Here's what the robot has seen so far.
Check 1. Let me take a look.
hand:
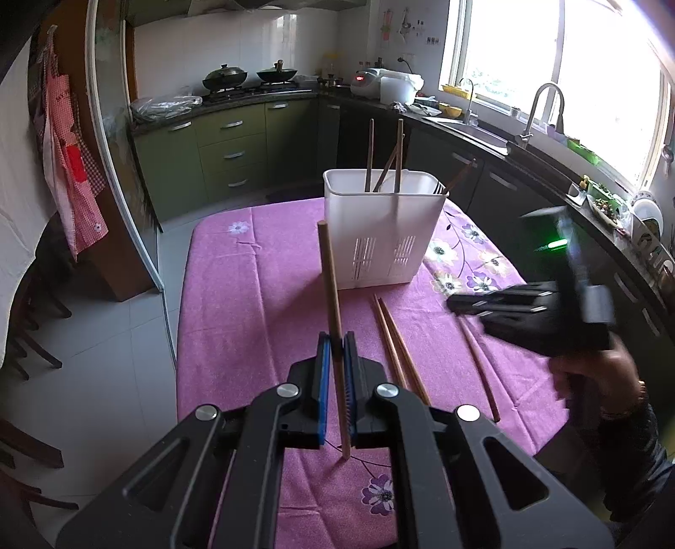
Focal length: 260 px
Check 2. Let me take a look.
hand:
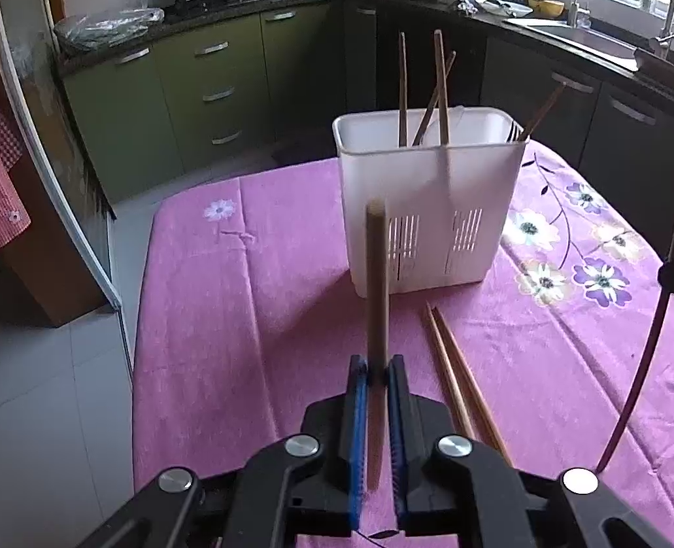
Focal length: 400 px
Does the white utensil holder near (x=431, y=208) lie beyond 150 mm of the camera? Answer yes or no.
yes

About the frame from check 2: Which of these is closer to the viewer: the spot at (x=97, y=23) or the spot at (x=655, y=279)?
the spot at (x=655, y=279)

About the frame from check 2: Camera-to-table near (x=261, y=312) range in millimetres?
about 378 mm

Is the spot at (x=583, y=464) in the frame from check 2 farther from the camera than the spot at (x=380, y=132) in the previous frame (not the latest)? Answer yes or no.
no

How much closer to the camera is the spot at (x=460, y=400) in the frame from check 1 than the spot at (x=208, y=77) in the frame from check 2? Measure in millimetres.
1275 mm

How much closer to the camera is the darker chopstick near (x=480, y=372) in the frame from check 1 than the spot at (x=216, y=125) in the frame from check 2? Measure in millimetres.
1430 mm

